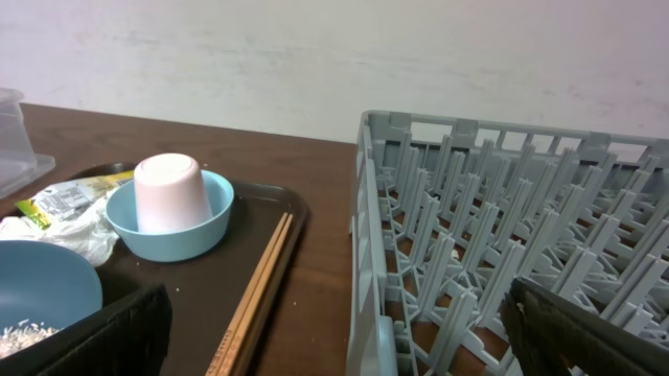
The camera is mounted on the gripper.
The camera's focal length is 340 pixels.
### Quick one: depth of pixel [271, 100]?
60.1 cm

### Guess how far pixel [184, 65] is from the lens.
59.0 cm

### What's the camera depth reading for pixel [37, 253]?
26.3 cm

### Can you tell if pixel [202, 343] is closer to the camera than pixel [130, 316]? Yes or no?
no

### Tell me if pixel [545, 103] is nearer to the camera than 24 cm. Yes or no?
no

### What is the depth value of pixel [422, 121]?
47.0 cm

